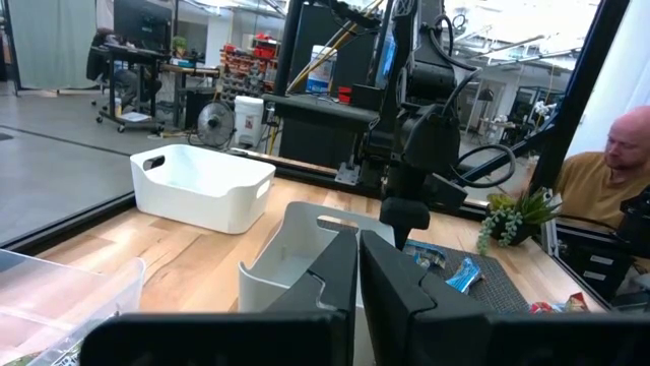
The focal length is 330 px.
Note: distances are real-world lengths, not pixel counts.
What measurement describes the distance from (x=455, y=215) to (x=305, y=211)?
1.794 feet

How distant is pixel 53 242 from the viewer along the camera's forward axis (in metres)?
0.466

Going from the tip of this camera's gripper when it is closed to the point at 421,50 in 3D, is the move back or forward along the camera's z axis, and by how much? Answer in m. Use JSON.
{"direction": "forward", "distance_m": 0.274}

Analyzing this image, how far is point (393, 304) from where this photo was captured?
0.068m

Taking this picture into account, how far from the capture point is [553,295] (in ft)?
1.975

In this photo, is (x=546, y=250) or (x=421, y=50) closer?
(x=421, y=50)

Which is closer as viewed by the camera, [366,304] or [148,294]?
[366,304]

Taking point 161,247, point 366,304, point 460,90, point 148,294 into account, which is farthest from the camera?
point 161,247

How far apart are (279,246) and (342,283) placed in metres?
0.467

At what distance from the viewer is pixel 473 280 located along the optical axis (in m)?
0.567

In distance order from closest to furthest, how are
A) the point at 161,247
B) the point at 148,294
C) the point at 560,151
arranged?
1. the point at 148,294
2. the point at 161,247
3. the point at 560,151

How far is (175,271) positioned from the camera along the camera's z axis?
0.467m

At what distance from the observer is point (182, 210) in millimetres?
603

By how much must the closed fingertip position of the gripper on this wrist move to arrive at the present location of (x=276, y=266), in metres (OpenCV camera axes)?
(-0.091, 0.107, 0.410)

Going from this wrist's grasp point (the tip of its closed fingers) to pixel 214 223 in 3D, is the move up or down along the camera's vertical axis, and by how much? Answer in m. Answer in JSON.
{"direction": "down", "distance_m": 0.047}

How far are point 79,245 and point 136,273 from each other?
255 mm

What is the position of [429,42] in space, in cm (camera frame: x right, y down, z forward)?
(12.1, -17.3, 39.3)

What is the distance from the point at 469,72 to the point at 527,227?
0.563 m

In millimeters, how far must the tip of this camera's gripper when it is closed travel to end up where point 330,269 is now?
36

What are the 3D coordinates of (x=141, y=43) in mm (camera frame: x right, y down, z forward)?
(-2155, -1659, 3768)

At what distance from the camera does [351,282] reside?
70 millimetres

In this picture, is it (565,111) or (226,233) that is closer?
(226,233)

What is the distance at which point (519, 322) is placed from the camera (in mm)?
35

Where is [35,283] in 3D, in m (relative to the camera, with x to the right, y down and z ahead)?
(-0.290, 0.095, 0.323)

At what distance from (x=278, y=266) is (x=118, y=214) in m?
0.313

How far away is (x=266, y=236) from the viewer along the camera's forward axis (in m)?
0.615

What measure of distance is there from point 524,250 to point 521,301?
24.7 cm
